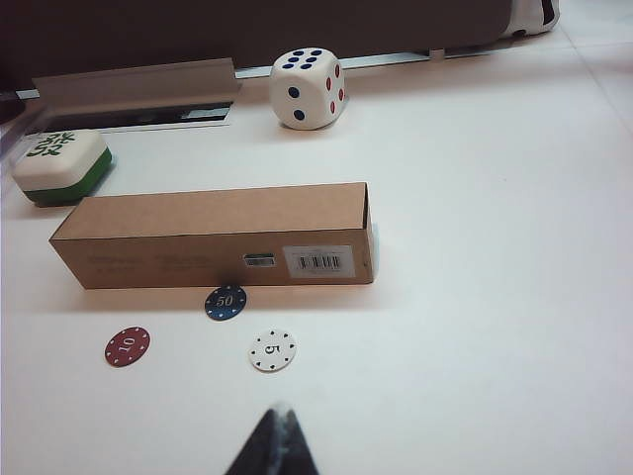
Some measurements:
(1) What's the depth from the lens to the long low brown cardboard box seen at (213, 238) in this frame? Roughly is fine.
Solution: 39 cm
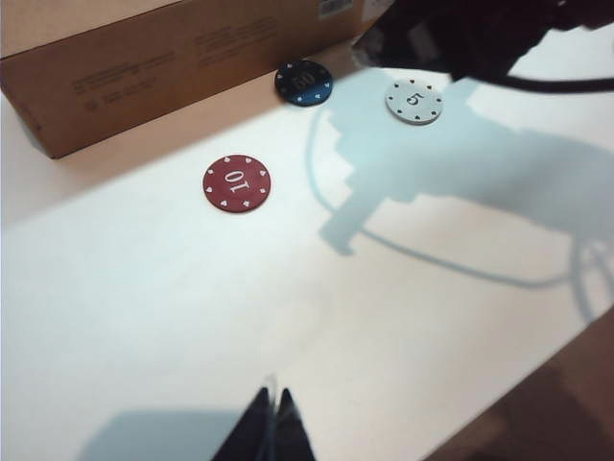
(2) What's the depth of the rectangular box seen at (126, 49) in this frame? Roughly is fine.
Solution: 22 cm
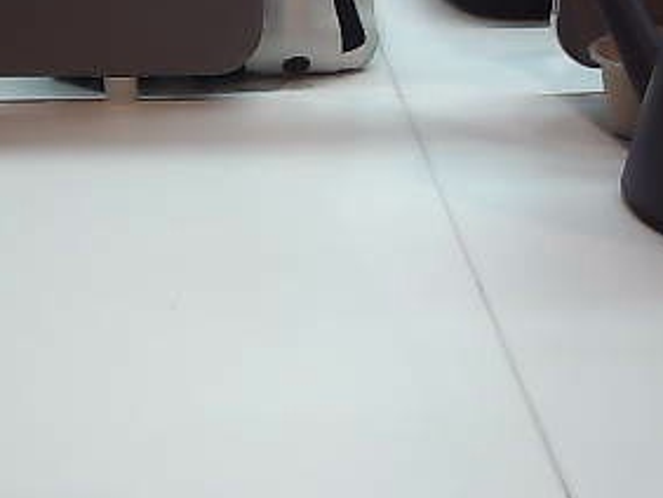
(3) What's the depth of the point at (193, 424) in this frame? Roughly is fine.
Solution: 40 cm
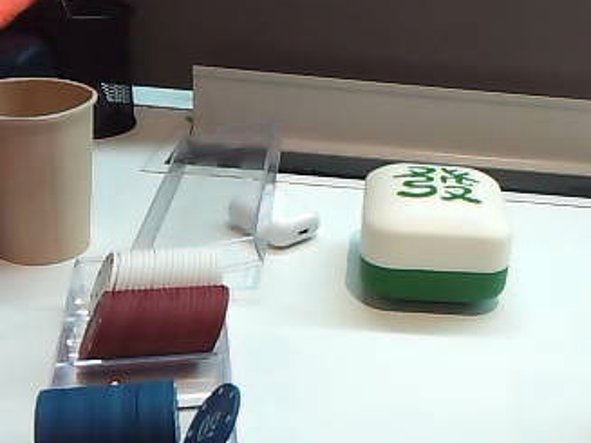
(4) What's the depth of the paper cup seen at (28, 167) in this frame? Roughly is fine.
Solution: 48 cm
